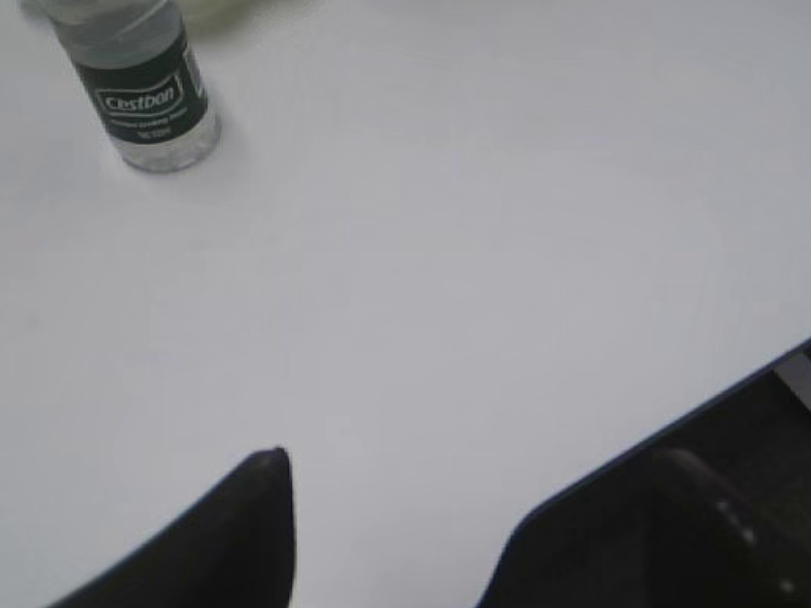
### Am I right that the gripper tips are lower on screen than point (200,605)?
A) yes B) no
B)

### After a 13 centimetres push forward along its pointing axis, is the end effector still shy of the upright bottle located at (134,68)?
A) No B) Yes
B)

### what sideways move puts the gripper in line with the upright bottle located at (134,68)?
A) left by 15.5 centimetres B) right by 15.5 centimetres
A)

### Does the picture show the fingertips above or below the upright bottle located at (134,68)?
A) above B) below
B)

